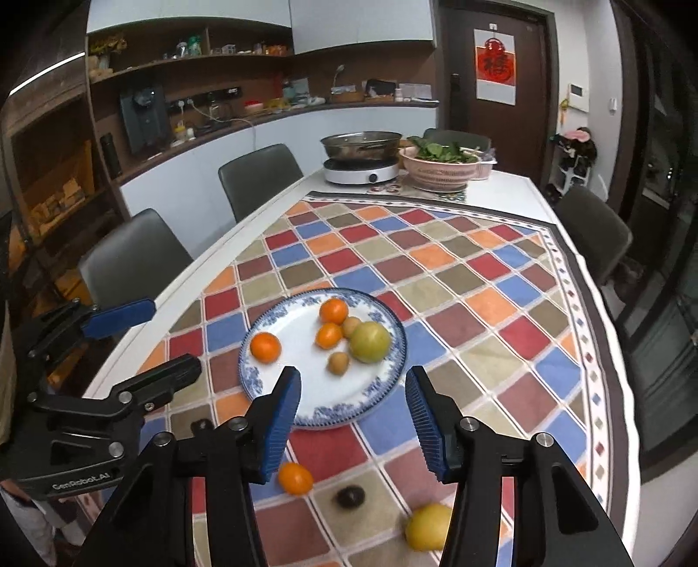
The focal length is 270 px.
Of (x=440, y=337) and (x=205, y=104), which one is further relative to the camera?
(x=205, y=104)

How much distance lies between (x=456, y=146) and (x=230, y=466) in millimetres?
919

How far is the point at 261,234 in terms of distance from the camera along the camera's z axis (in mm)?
603

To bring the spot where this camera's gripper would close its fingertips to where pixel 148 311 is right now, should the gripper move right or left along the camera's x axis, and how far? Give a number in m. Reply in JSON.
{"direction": "left", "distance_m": 0.141}

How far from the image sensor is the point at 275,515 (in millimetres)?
193

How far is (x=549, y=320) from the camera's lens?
0.34 metres

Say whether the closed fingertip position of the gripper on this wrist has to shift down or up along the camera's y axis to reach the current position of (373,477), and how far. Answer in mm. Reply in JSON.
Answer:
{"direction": "down", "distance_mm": 136}

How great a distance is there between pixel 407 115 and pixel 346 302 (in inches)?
68.30

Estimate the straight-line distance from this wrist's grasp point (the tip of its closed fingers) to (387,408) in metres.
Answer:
0.17

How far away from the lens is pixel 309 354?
1.107 ft

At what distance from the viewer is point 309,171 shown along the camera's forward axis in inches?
69.04

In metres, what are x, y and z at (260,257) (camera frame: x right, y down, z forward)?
(-0.190, -0.088, 0.527)

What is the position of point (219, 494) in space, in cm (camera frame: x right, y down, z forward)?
(-3.3, 4.7, 4.7)

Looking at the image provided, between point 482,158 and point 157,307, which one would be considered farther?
point 482,158

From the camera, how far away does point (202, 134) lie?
3.803 ft

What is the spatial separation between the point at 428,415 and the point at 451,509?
166 millimetres

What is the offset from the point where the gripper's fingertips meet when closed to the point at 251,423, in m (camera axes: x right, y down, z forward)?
(-0.035, 0.004, -0.051)

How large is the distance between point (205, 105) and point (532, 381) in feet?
6.31

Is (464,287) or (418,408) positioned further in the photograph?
(464,287)

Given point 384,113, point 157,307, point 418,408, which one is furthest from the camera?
point 384,113

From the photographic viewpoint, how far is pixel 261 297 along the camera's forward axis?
43.3cm

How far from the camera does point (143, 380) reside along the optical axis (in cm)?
9.5

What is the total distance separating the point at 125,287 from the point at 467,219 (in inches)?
40.57

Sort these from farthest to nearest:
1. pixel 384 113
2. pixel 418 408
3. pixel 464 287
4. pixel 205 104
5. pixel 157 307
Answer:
pixel 384 113 > pixel 205 104 > pixel 157 307 > pixel 464 287 > pixel 418 408

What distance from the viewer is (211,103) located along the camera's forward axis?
116.3 centimetres

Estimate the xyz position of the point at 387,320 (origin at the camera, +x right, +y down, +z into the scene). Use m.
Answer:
(0.046, 0.027, 0.358)

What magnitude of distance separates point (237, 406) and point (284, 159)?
0.98 meters
